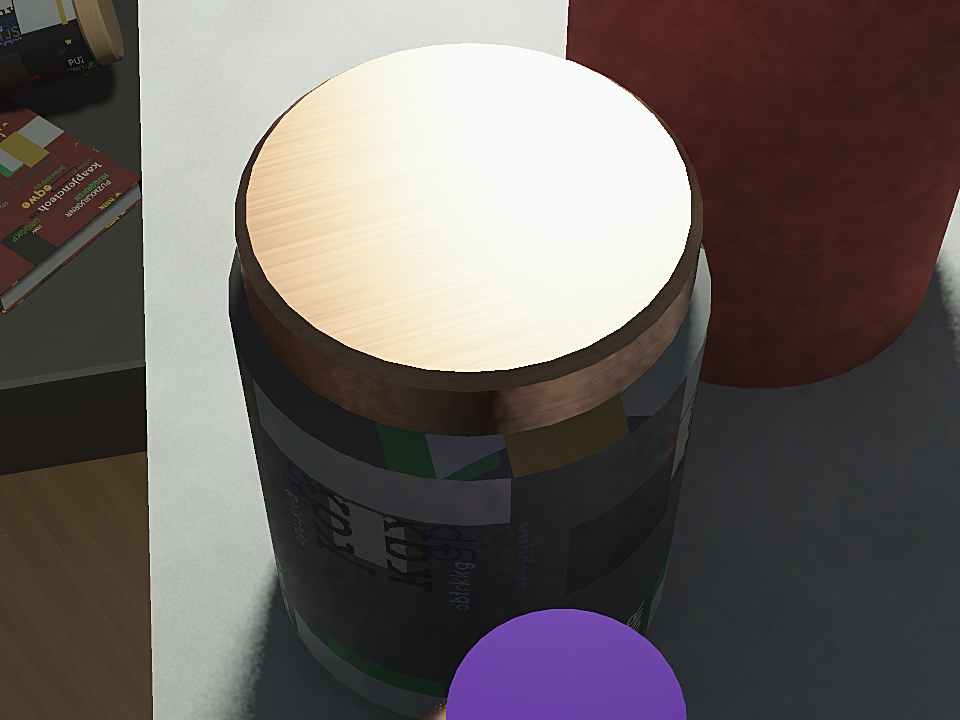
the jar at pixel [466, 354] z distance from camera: 23.9 centimetres.
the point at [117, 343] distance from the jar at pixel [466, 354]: 77.2 centimetres.
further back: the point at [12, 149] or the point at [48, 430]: The point at [12, 149].
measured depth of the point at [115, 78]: 111.7 centimetres.
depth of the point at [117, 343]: 98.2 centimetres.
